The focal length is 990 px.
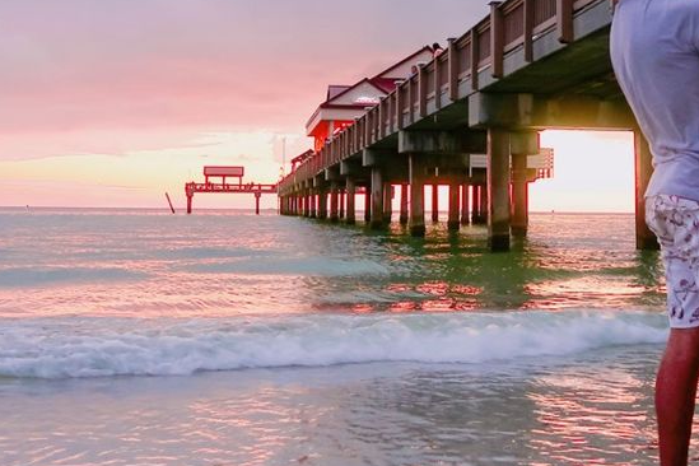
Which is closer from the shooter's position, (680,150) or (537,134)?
(680,150)

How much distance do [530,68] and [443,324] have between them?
1035cm

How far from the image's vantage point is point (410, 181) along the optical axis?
3376cm

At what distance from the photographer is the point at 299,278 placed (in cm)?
1602

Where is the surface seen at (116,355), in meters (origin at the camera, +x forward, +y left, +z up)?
(5.80, 1.30, -0.68)

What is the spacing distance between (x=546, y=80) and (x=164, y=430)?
1545cm

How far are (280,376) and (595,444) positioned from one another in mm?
2251

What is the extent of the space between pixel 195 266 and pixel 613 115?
1017cm

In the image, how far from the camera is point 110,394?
4.94m

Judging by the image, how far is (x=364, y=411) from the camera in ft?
14.2

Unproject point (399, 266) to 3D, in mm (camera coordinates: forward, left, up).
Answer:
(18493, -938, -609)

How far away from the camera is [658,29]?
229 cm

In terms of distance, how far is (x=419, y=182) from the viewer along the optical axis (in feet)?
114

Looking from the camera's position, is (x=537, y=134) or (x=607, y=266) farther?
(x=537, y=134)

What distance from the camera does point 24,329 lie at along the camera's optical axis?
783cm

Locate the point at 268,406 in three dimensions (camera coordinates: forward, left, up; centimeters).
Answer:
(448, 35, -75)

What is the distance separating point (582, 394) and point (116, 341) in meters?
3.00

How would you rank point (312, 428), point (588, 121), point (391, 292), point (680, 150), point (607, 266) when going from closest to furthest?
point (680, 150)
point (312, 428)
point (391, 292)
point (607, 266)
point (588, 121)

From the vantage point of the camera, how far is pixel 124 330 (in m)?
7.73

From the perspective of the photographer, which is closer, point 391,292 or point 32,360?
point 32,360

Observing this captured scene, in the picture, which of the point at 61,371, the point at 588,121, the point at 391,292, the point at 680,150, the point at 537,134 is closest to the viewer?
the point at 680,150

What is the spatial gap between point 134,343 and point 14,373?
91 cm

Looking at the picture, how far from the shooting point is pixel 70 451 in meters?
3.62
